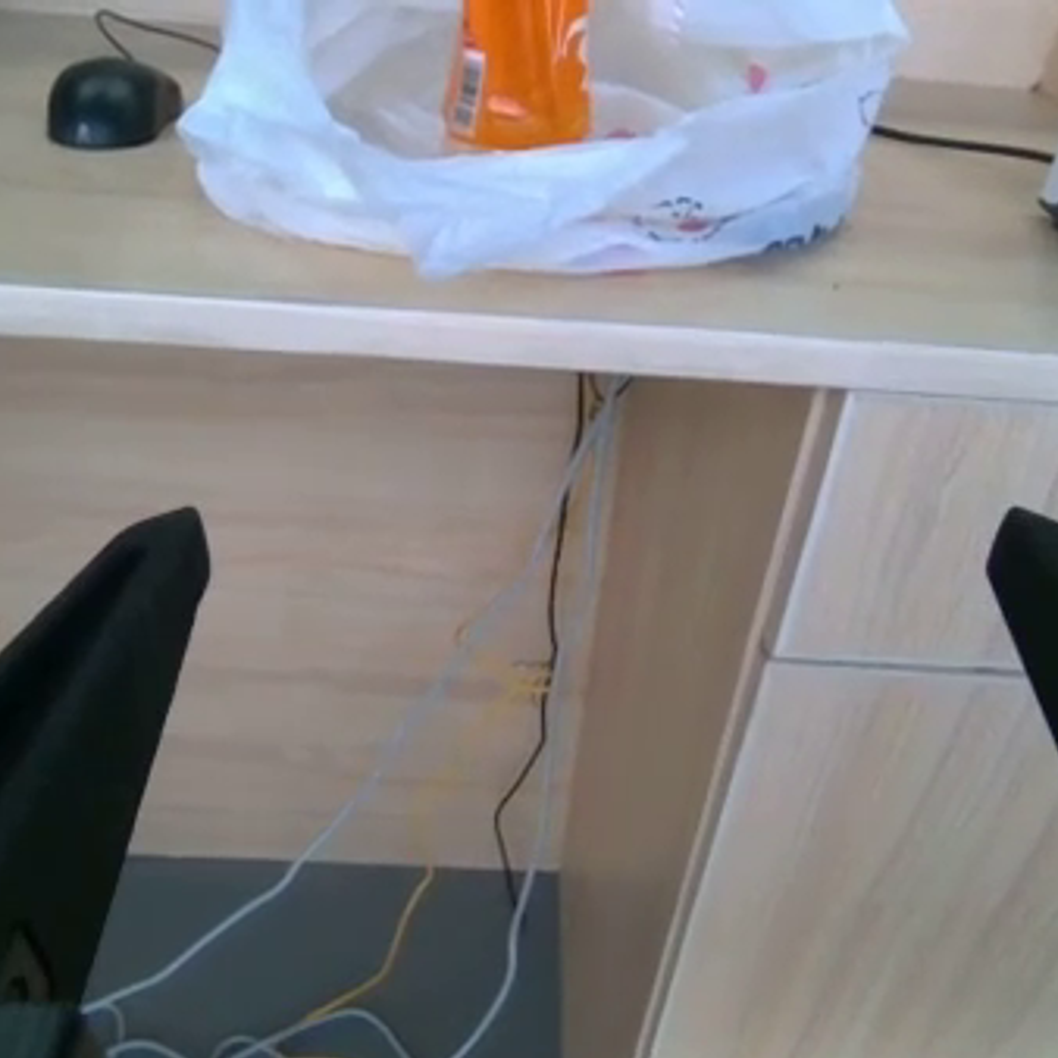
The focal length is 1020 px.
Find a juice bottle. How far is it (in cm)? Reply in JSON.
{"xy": [514, 107], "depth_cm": 45.8}
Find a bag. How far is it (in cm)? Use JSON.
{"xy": [708, 176], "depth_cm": 38.4}
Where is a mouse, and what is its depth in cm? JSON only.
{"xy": [117, 98], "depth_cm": 48.9}
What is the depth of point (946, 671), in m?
0.482
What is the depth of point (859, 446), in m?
0.401
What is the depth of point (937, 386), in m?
0.383
